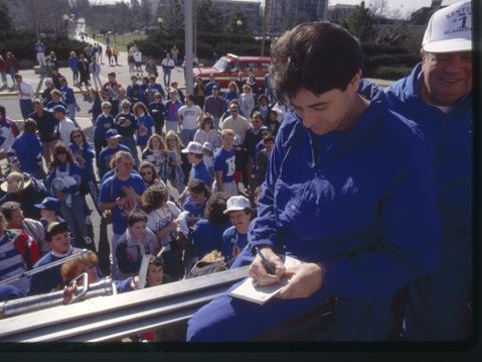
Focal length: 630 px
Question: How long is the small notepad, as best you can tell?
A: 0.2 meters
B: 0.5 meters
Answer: A

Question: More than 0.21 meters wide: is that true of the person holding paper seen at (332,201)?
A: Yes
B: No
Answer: A

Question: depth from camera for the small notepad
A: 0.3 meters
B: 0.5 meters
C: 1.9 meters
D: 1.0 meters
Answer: C

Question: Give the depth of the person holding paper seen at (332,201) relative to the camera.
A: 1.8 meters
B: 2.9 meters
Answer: A

